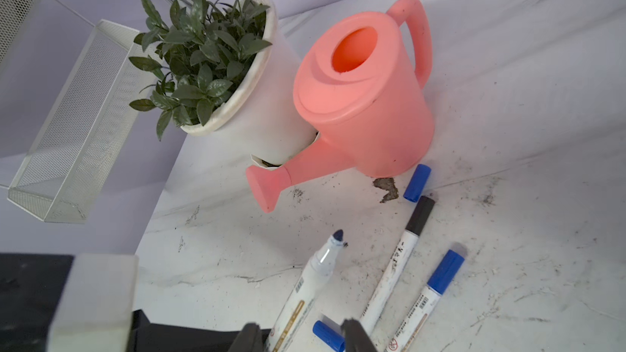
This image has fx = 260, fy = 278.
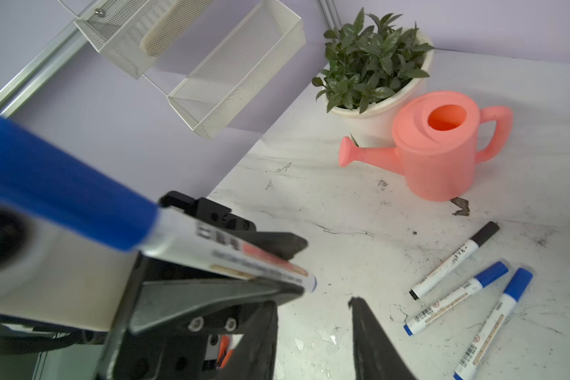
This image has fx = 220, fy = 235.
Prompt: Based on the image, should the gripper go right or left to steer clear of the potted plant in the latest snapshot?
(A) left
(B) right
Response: A

